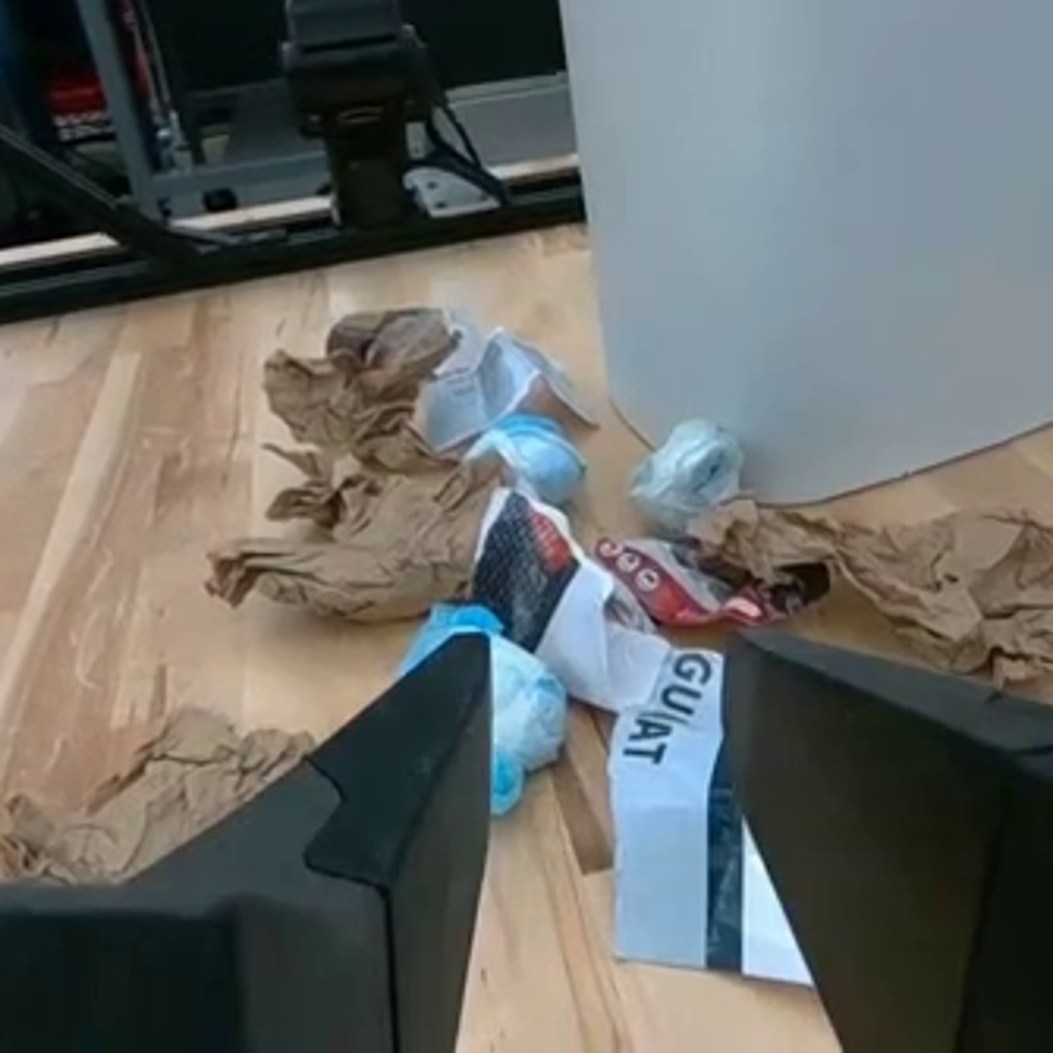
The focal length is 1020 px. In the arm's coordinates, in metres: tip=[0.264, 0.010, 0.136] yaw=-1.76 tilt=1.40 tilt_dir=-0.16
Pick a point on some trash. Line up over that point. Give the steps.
Trash: pixel (441, 520)
Going straight down, the gripper lands: below the image
Offset right in the image ≈ -0.054 m
Offset up in the image ≈ 0.228 m
Image right, in the arm's axes = (cos(yaw), sin(yaw)) = (cos(-1.76), sin(-1.76)) = (-0.188, -0.982)
Image up, in the arm's axes = (-sin(yaw), cos(yaw)) = (0.982, -0.188)
Move = offset right * image right + offset up * image up = -0.054 * (-0.188, -0.982) + 0.228 * (0.982, -0.188) = (0.234, 0.010) m
Goal = tip + move = (0.264, 0.010) + (0.234, 0.010) = (0.498, 0.020) m
Distance to move = sqrt(0.234^2 + 0.010^2) = 0.234 m
Already lined up (within 0.02 m)? 0.234 >= 0.02, so no
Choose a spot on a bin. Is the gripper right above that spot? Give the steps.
Bin: pixel (884, 177)
Going straight down, the gripper lands: below the image
Offset right in the image ≈ 0.105 m
Offset up in the image ≈ 0.247 m
Image right, in the arm's axes = (cos(yaw), sin(yaw)) = (cos(-1.76), sin(-1.76)) = (-0.188, -0.982)
Image up, in the arm's axes = (-sin(yaw), cos(yaw)) = (0.982, -0.188)
Move = offset right * image right + offset up * image up = 0.105 * (-0.188, -0.982) + 0.247 * (0.982, -0.188) = (0.223, -0.150) m
Goal = tip + move = (0.264, 0.010) + (0.223, -0.150) = (0.487, -0.140) m
Distance to move = sqrt(0.223^2 + (-0.150)^2) = 0.269 m
Lined up (within 0.02 m)? 0.269 >= 0.02, so no
